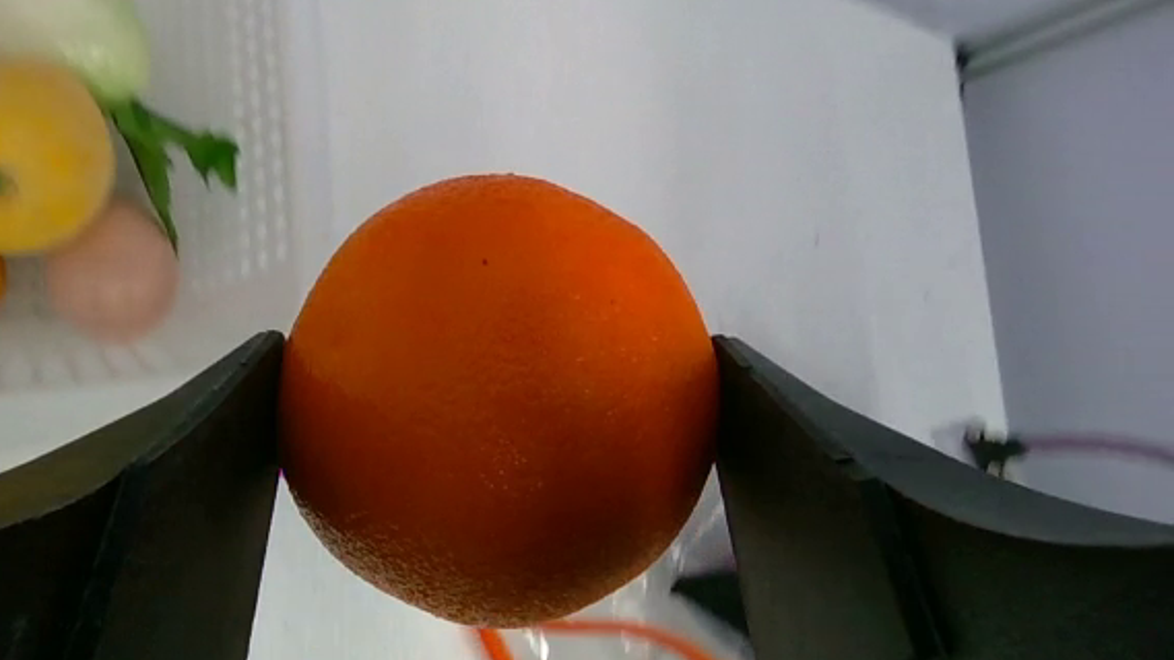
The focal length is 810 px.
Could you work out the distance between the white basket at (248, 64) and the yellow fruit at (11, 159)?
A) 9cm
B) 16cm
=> A)
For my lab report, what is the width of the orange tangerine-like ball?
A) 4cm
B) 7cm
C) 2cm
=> B)
